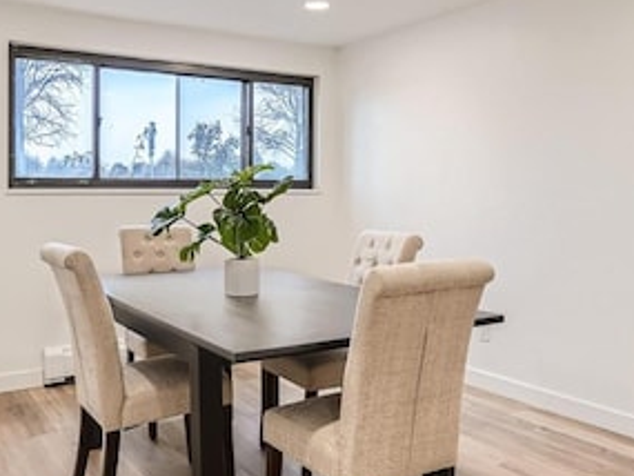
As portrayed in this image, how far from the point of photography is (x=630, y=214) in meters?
3.27

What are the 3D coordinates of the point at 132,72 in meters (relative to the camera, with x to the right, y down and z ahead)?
(-1.24, -1.13, 4.72)

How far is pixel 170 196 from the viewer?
4.79 m

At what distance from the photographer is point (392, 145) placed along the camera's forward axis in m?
4.92

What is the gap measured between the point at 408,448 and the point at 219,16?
10.8 feet

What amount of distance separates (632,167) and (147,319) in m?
2.37

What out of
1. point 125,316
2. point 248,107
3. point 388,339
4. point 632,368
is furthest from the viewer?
point 248,107

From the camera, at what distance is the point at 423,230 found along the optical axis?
4.62 m

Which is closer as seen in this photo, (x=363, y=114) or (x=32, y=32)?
(x=32, y=32)

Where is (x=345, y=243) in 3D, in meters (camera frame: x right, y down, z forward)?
(0.25, 0.04, 5.53)

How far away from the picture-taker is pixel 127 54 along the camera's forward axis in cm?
460

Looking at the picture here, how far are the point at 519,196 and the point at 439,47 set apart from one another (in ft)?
3.99

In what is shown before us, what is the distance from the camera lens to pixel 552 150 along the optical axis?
3659mm

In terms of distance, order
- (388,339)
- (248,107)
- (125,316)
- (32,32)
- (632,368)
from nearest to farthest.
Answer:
(388,339), (125,316), (632,368), (32,32), (248,107)

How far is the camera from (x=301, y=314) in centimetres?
251

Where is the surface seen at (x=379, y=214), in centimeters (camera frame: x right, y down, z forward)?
(47, -18, 505)

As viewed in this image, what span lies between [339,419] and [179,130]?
3229 mm

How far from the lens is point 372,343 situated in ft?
6.12

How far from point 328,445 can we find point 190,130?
11.0ft

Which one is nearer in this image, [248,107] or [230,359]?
[230,359]

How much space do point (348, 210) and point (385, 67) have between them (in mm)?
1159

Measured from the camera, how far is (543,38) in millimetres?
3681

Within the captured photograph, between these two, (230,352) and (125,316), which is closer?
(230,352)
